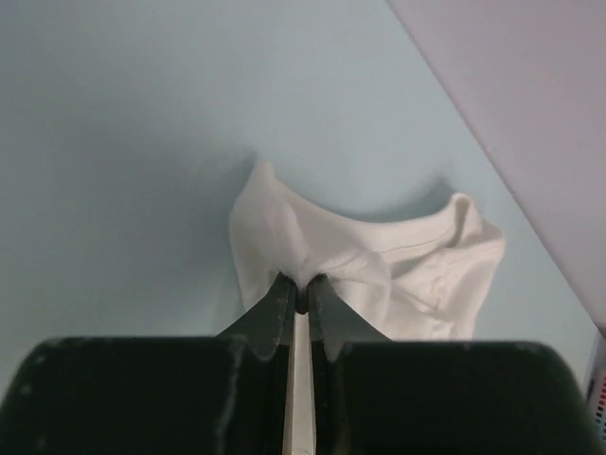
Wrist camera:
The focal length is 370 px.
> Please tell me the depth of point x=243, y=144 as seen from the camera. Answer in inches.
Roughly 6.0 in.
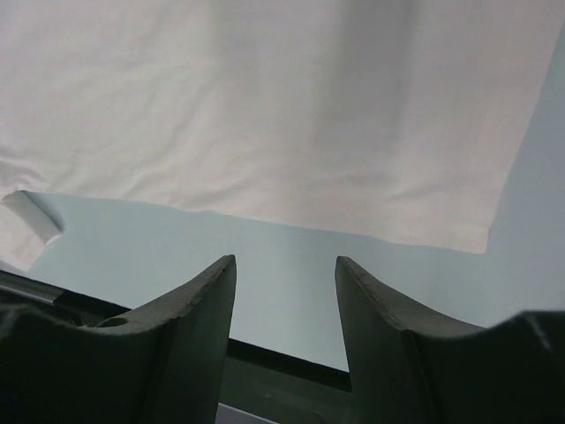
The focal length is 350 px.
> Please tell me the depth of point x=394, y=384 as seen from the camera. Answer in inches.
Roughly 2.9 in.
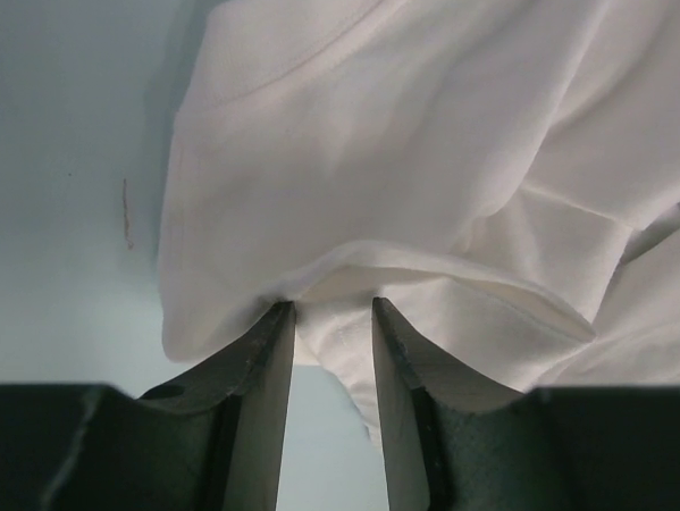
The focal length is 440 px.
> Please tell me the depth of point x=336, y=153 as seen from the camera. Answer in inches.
Roughly 6.0 in.
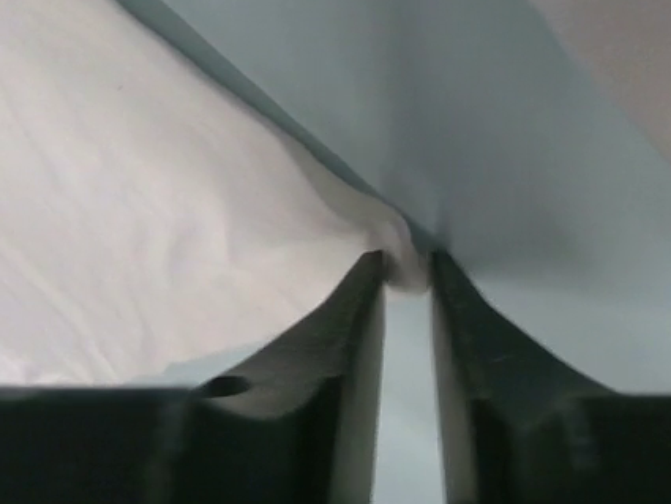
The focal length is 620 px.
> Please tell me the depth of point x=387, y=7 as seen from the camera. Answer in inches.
Roughly 4.1 in.
